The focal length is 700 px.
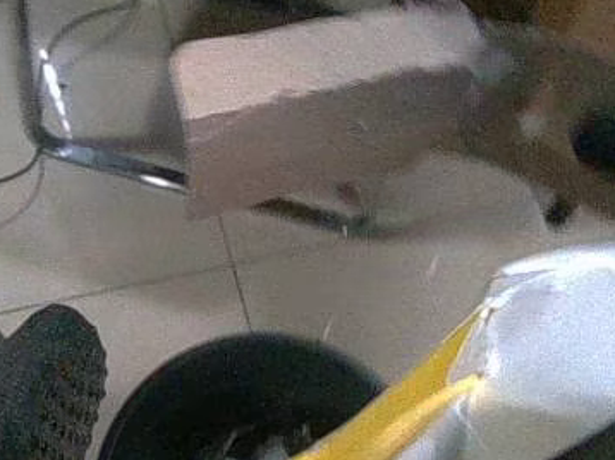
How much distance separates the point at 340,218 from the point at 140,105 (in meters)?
0.33

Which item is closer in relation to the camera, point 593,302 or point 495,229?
point 593,302

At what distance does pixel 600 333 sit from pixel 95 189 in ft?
2.93

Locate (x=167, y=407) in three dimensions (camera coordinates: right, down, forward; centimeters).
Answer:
(-11.6, 14.8, 56.9)

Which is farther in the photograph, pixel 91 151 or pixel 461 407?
pixel 91 151

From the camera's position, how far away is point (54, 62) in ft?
3.31

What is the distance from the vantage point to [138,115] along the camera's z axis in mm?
978

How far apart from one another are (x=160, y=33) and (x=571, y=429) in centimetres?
105.2

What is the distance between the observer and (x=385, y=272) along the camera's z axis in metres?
0.91

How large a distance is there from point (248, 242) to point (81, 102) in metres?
0.32

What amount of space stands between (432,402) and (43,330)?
0.174 ft

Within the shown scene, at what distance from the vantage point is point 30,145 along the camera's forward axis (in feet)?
3.06

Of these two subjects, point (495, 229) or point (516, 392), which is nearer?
point (516, 392)

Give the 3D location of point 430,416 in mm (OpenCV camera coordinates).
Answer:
(17, 26, 97)

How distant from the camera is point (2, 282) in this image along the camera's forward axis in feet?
2.74

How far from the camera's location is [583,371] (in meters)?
0.08

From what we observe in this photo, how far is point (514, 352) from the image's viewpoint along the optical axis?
0.273 feet

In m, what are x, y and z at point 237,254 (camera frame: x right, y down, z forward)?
(-0.090, 0.032, 0.898)

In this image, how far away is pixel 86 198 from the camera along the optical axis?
90.6cm

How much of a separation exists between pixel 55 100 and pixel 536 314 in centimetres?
99.1

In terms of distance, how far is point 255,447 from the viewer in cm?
68.3
